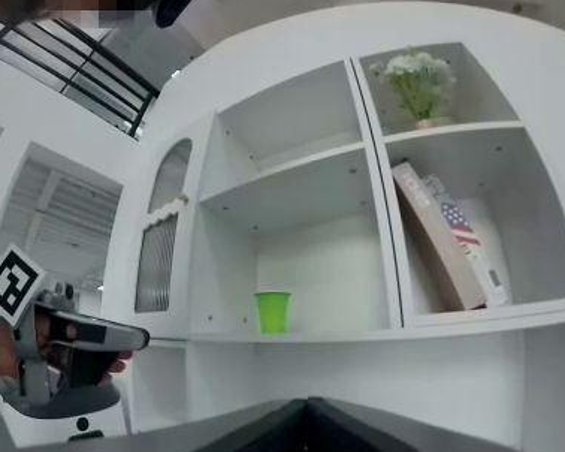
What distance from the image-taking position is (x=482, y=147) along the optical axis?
33.0 cm

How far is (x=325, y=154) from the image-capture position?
0.419 meters

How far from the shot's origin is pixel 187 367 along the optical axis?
39.1cm

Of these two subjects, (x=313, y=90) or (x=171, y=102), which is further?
(x=171, y=102)

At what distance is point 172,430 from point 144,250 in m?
0.653

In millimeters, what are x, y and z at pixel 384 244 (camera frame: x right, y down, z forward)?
(145, 23, 301)

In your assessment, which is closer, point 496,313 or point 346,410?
point 346,410

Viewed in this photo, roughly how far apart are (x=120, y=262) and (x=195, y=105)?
3.360 feet

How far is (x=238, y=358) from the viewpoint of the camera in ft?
1.666

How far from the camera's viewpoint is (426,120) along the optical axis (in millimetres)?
466

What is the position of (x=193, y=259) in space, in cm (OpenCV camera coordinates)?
(-19.7, 6.8, 48.5)

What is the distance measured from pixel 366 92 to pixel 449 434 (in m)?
0.544

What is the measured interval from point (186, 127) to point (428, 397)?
1.017 metres

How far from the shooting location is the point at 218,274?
541mm

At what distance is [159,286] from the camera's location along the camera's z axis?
0.514 metres

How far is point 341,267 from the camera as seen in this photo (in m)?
0.560

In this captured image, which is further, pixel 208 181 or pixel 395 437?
pixel 208 181

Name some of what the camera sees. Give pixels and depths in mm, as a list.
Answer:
- cup (271,313): 396 mm
